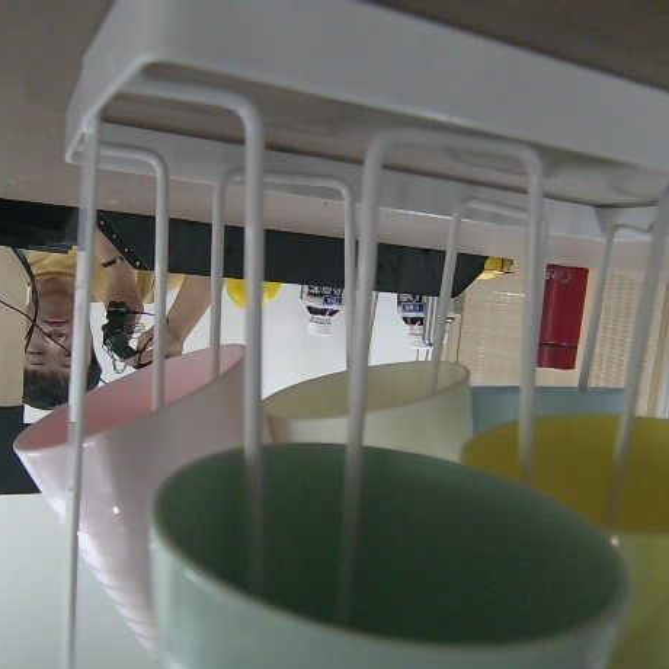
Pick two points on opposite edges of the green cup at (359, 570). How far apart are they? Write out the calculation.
Actual span ≈ 6.7 cm
Endpoints: (154, 570), (624, 570)
Span in the image = 624 - 154 = 470 px
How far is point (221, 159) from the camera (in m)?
0.224
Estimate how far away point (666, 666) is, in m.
0.125
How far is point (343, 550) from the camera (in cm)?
14.2
